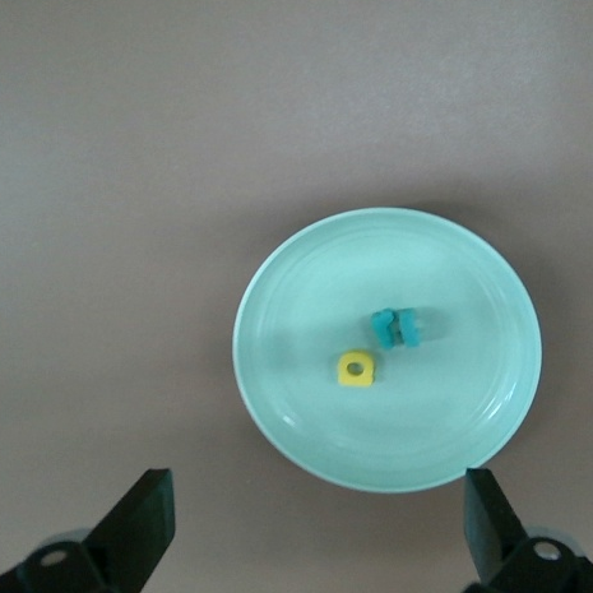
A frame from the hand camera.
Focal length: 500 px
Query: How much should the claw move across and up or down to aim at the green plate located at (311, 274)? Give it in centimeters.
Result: left 1.7 / up 5.9
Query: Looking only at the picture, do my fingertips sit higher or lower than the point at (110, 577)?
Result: higher
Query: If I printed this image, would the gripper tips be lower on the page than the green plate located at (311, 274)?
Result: yes
